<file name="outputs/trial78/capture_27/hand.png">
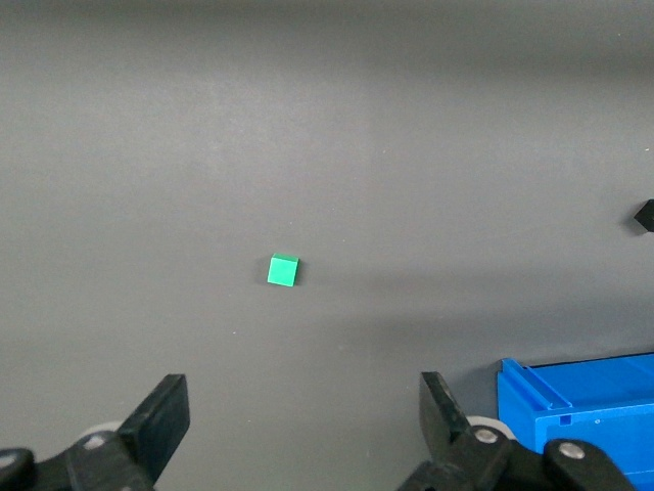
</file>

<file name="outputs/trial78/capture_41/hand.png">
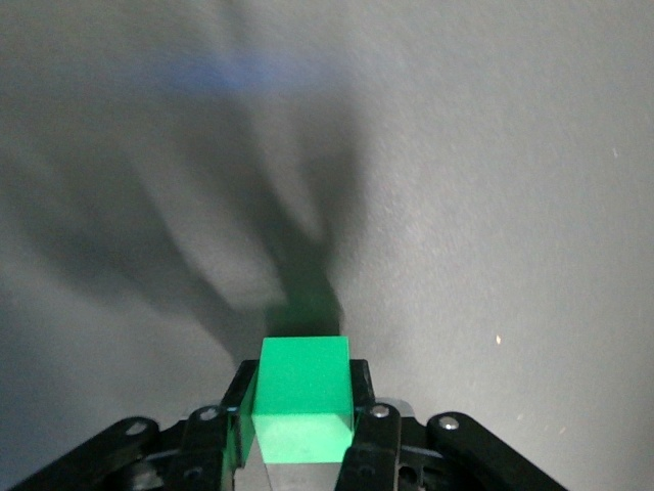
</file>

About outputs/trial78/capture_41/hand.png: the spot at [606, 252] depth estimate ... 16.8cm
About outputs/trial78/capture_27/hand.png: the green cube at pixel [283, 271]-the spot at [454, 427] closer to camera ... the spot at [454, 427]
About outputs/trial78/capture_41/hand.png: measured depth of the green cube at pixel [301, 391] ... 13.6cm
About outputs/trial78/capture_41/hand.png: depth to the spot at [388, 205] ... 14.4cm
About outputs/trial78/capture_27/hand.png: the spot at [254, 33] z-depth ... 53.0cm
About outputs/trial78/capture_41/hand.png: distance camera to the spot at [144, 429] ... 10.9cm
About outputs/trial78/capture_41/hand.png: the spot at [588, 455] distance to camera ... 26.2cm
